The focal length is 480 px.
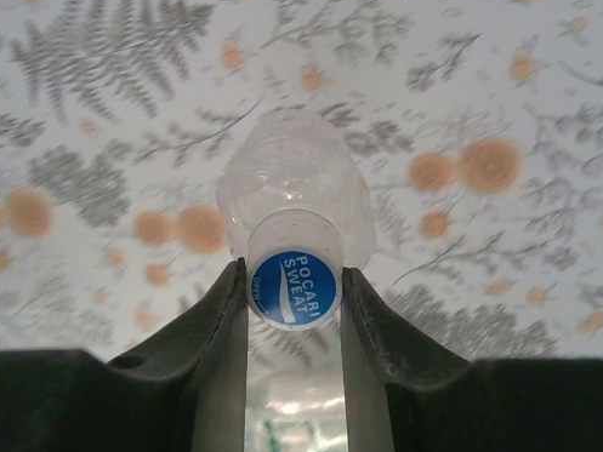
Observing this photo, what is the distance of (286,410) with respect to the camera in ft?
1.197

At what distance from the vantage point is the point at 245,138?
34.6 cm

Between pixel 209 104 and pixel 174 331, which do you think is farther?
pixel 209 104

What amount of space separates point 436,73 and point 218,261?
21.1 cm

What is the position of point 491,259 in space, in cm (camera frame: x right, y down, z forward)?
(13.9, 2.5, 34.7)

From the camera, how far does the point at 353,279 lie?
0.128 m

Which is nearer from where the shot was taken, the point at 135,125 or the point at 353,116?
the point at 353,116

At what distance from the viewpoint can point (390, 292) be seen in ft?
1.198

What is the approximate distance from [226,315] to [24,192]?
0.352m

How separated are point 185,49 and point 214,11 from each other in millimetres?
33

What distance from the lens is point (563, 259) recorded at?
0.340 meters

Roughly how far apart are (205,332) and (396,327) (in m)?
0.037

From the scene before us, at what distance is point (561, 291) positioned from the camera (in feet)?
1.138

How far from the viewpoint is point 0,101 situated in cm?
36.3

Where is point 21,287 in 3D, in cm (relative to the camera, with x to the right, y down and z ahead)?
(-24.0, 5.3, 40.9)

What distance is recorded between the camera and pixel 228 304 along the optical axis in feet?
0.356

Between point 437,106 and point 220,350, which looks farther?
point 437,106

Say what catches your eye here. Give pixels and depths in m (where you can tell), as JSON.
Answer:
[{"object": "clear bottle", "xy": [296, 186]}, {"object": "blue cap", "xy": [293, 289], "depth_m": 0.136}]
